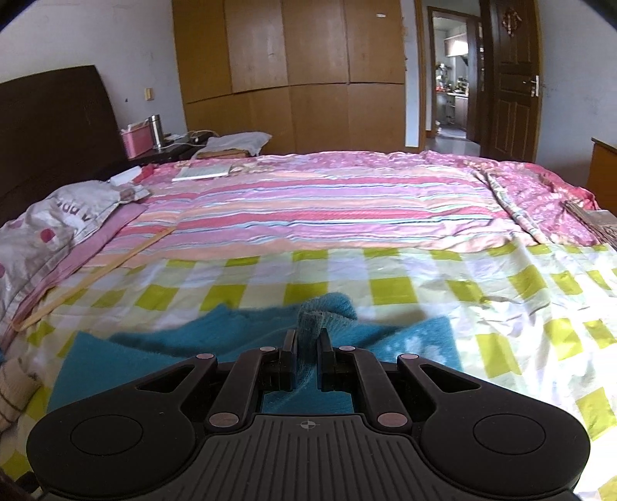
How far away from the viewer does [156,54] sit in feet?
4.556

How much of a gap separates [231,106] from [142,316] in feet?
6.575

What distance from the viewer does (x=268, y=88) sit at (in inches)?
69.93

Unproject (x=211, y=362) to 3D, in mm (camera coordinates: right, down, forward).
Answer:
(-30, 30, 83)

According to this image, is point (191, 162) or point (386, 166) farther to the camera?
point (191, 162)

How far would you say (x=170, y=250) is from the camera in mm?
533

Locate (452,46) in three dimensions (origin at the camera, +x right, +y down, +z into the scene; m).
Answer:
(2.627, -4.021, 3.594)

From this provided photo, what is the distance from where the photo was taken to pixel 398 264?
413 millimetres

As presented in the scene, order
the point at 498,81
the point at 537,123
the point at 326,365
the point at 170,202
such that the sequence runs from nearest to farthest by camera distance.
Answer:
the point at 326,365 → the point at 170,202 → the point at 537,123 → the point at 498,81

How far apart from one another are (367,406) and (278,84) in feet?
7.138

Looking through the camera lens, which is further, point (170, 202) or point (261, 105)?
point (261, 105)

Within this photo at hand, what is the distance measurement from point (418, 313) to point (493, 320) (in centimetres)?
10.3

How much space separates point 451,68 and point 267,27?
15.491ft

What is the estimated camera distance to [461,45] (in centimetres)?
331.5

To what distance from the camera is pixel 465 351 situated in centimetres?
27.0

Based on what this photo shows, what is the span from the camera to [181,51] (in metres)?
1.593

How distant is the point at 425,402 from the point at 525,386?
27.0 centimetres

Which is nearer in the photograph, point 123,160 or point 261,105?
point 123,160

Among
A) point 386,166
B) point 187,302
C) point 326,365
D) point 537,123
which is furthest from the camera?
point 537,123

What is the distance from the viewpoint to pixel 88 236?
0.569 m

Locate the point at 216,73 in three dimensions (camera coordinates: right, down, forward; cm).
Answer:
(-68.6, -144.1, 170.7)

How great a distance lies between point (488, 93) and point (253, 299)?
10.482 ft

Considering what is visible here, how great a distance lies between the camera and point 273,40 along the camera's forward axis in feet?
5.123
